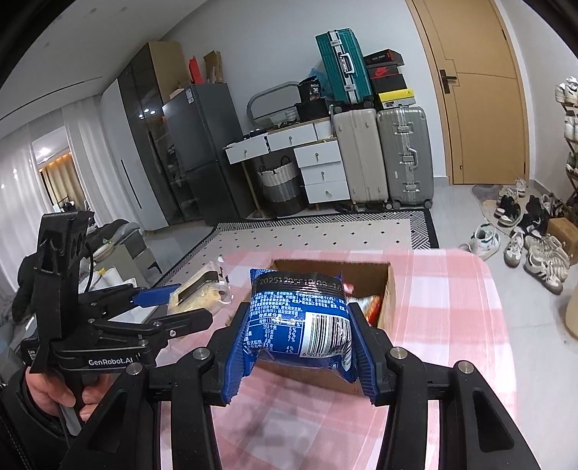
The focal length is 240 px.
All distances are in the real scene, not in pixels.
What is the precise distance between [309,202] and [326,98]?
840 mm

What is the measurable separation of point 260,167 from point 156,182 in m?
1.374

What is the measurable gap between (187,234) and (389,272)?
97.27 inches

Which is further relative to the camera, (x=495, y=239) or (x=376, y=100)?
(x=376, y=100)

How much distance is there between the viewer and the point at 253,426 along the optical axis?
23.6 cm

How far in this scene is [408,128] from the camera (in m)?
1.306

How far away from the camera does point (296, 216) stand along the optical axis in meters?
1.956

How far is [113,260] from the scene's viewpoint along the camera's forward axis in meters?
1.057

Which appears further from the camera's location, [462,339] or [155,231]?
[155,231]

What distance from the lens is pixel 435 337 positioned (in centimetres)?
26.9

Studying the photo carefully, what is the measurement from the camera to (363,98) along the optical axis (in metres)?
1.392

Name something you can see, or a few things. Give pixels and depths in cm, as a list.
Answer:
- blue snack bag (299,315): 9.4 cm
- box (389,293): 25.9 cm

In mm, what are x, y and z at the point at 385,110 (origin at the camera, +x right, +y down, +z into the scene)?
(646, -867, 1356)

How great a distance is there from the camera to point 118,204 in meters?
2.610

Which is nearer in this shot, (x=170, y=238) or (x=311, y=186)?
(x=311, y=186)

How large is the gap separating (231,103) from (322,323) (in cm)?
243.1

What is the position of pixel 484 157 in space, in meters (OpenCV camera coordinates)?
(1.761, -0.754, 1.511)

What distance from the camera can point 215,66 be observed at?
6.025 ft
